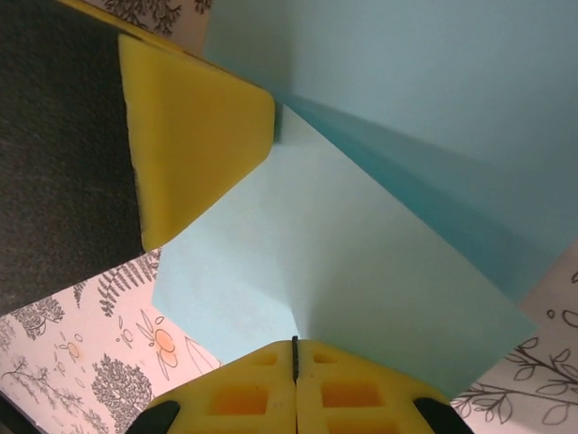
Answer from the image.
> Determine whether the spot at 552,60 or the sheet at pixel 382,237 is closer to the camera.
the spot at 552,60
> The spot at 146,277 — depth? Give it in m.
0.140 m
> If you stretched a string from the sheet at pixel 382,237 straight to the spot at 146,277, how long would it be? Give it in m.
0.095 m
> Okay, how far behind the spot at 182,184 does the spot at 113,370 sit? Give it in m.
0.113 m
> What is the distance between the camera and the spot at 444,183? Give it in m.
0.077 m
